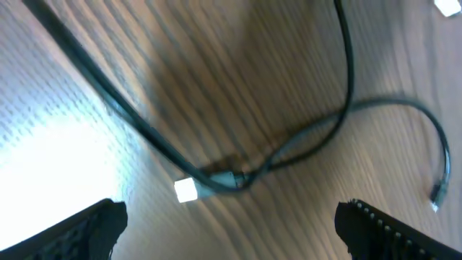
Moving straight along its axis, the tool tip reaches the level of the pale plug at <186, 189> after 5.5 cm.
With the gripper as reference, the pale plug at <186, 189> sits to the left.
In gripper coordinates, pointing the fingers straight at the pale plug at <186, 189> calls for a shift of 3.1 cm to the left and 3.4 cm down.
